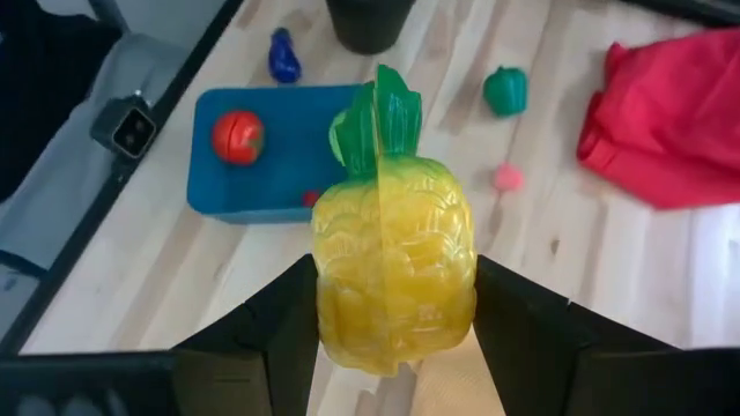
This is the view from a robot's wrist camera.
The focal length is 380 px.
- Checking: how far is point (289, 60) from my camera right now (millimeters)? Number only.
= 422
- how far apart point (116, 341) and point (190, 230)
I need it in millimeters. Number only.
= 121
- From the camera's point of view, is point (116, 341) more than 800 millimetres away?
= no
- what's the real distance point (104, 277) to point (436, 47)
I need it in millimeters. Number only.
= 447
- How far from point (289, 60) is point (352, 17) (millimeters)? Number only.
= 84
